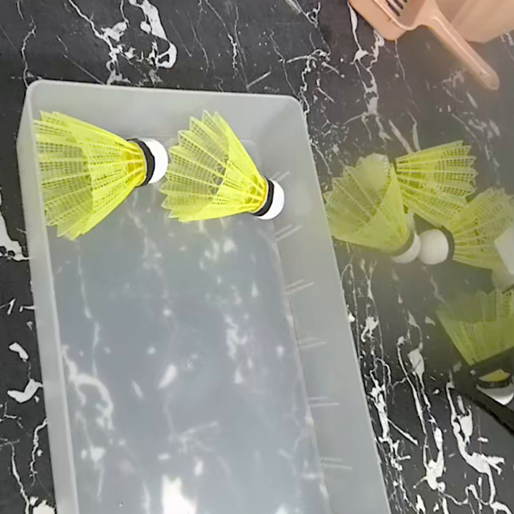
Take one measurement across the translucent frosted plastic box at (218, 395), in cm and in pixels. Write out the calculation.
True span: about 17.6 cm
Opposite edges: (48, 422), (359, 373)
Apparent span = sqrt((359 - 48)^2 + (422 - 373)^2) = 315 px
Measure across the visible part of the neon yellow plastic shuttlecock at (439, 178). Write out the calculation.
True span: about 5.2 cm
Opposite edges: (430, 147), (450, 217)
Apparent span = sqrt((450 - 430)^2 + (217 - 147)^2) = 73 px
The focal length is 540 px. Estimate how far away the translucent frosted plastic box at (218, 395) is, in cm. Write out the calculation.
Distance from the camera = focal length * true span / apparent span = 540 * 17.6 / 315 = 30.2 cm
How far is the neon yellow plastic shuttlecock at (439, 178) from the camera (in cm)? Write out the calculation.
Distance from the camera = focal length * true span / apparent span = 540 * 5.2 / 73 = 38.5 cm
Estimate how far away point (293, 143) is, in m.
0.347
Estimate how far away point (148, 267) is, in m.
0.332
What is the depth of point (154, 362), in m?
0.319
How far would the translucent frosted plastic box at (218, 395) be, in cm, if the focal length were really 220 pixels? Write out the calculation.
Distance from the camera = focal length * true span / apparent span = 220 * 17.6 / 315 = 12.3 cm
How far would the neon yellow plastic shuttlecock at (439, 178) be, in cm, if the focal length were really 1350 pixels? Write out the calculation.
Distance from the camera = focal length * true span / apparent span = 1350 * 5.2 / 73 = 96.2 cm
